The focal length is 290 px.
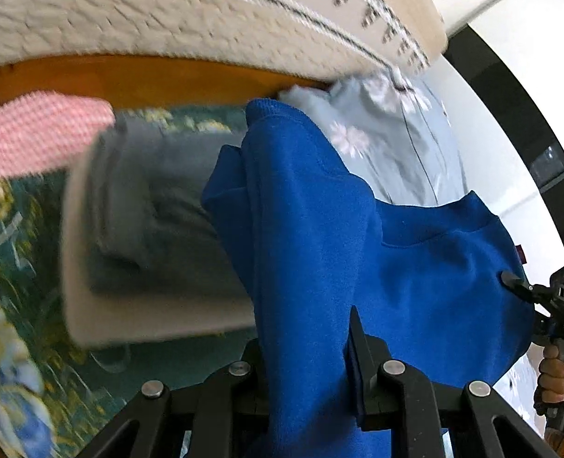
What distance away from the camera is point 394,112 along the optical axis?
71.7 centimetres

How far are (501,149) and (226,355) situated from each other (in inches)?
64.10

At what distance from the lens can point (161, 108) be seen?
20.57 inches

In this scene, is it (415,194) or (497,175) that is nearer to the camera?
(415,194)

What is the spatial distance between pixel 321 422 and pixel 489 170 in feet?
5.474

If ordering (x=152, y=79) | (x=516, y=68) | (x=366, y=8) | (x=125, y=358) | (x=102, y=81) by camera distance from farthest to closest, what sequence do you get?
(x=516, y=68) → (x=366, y=8) → (x=152, y=79) → (x=102, y=81) → (x=125, y=358)

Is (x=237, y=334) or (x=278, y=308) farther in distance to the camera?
(x=237, y=334)

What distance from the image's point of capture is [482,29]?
99.1cm

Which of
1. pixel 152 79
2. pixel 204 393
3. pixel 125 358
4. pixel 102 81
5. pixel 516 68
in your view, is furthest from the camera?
pixel 516 68

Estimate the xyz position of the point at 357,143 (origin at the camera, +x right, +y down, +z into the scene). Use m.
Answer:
(0.197, -0.231, 0.720)

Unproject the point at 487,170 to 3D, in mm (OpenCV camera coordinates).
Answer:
(1115, -336, 1251)

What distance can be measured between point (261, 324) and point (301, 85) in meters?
0.782

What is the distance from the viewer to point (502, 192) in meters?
1.235

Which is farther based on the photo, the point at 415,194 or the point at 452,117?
the point at 452,117

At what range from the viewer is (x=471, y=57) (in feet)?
3.630

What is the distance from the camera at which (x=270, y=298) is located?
8.8 centimetres

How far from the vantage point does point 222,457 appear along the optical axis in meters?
0.046

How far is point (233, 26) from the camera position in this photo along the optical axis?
0.410 meters

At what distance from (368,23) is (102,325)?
82.4cm

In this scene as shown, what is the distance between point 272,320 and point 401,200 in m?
0.757

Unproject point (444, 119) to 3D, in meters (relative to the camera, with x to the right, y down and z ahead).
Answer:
(0.571, -0.401, 0.851)

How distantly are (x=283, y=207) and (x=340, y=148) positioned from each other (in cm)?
62.1

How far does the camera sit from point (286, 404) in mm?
68
